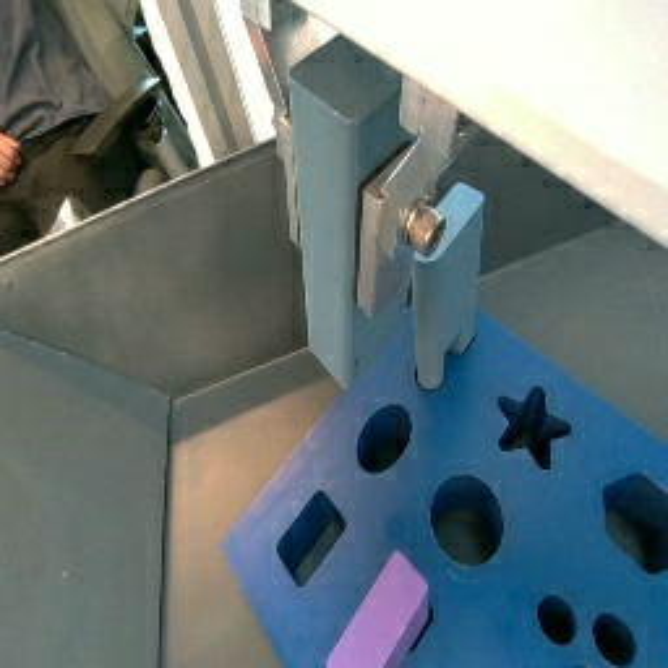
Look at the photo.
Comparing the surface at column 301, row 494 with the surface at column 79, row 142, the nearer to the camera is the surface at column 301, row 494.
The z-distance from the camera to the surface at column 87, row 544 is 30.4 cm.
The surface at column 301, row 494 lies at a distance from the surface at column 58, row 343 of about 24.9 cm.
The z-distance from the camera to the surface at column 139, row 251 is 33.9 cm.
